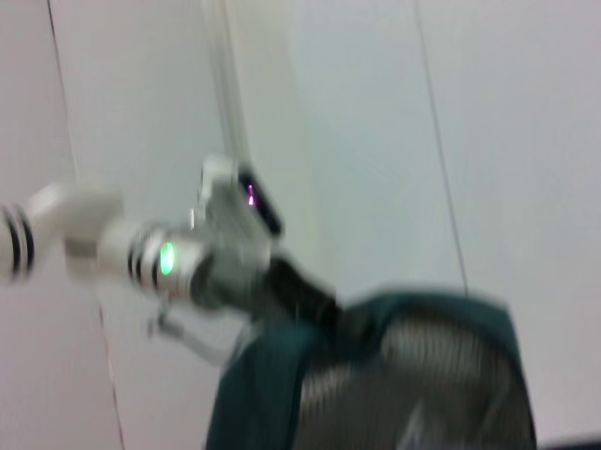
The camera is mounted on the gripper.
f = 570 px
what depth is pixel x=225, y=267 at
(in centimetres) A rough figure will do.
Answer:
44 centimetres
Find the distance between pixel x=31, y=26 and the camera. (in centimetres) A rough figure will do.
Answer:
140 centimetres
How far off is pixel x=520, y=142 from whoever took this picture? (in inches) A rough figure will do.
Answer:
24 inches
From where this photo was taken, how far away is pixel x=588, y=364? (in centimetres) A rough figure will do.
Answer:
58 centimetres
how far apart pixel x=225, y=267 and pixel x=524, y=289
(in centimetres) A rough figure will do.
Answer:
36 centimetres
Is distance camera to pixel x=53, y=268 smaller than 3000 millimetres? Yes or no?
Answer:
yes
